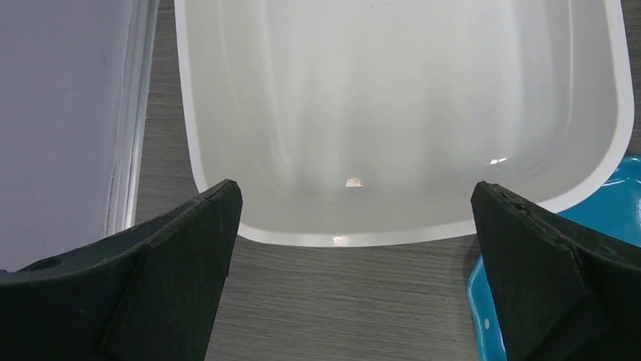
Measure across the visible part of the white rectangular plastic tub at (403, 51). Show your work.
Actual span ~ 27.5 cm
Edge pixels: (182, 84), (630, 84)
Span in the image = 630 - 182 = 448 px
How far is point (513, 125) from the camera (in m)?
0.29
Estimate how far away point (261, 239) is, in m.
0.25
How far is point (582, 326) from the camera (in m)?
0.08
